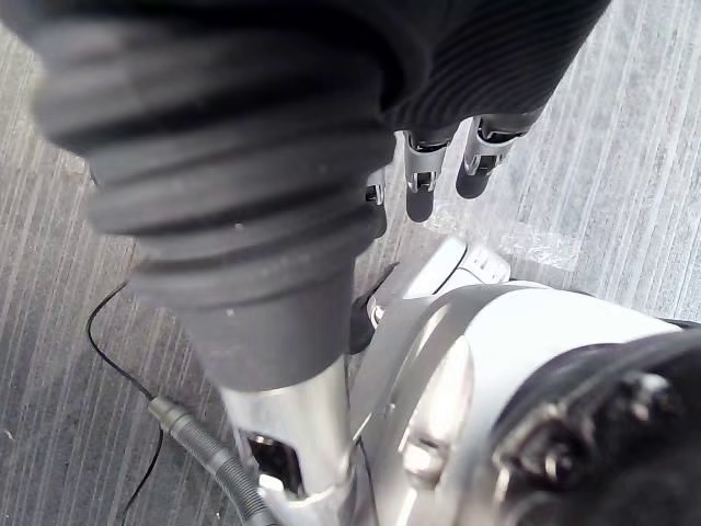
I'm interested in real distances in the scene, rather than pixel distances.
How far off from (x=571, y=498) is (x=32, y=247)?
807mm

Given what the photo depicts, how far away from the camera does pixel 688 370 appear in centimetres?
8.2

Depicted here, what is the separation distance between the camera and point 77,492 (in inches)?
24.63

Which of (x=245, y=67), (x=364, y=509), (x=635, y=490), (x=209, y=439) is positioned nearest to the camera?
(x=245, y=67)

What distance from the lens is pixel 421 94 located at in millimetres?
83

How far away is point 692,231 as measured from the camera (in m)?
0.636

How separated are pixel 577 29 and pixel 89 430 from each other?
0.837m

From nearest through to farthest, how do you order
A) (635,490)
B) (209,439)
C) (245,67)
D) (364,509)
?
(245,67)
(635,490)
(364,509)
(209,439)

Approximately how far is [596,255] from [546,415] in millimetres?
681

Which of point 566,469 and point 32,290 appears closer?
point 566,469

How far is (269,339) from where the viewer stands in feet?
0.208

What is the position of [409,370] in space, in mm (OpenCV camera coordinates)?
(31, 43, 153)

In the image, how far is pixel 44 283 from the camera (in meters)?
0.594

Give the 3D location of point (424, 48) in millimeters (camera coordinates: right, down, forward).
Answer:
(16, -44, 64)

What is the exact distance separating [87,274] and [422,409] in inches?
27.06

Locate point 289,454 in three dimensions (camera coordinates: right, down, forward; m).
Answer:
(-0.012, 0.039, 0.072)

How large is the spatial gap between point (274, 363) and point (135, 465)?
0.762 m

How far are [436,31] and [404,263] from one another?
1.755 feet

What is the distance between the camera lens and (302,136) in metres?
0.055

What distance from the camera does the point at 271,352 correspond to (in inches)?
2.54

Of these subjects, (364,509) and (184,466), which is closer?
(364,509)

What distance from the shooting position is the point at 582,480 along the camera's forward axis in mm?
87
